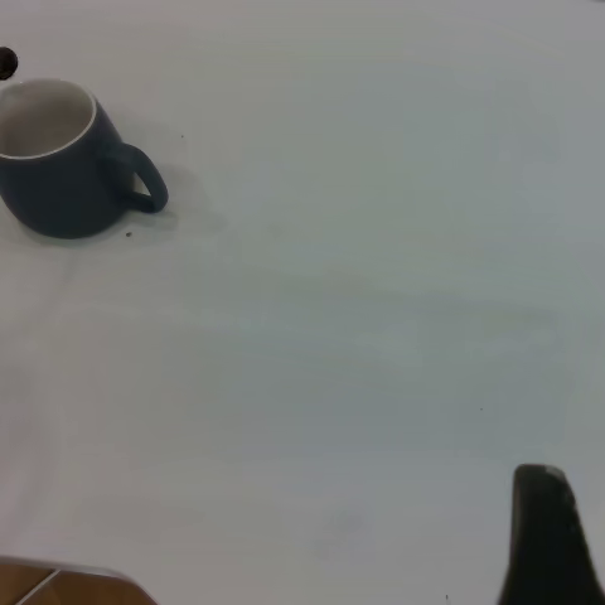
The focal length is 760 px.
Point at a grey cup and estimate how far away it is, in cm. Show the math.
Position in the image: (63, 158)
Edge pixels: (84, 90), (84, 237)
Size in the image = 237 − 90 = 147 px
True size ≈ 10.3 cm
Distance = focal length × true size ÷ size in the image = 760 × 10.3 ÷ 147 = 53.3 cm
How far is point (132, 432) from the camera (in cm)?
48.2
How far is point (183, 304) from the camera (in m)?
0.53
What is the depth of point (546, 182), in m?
0.59
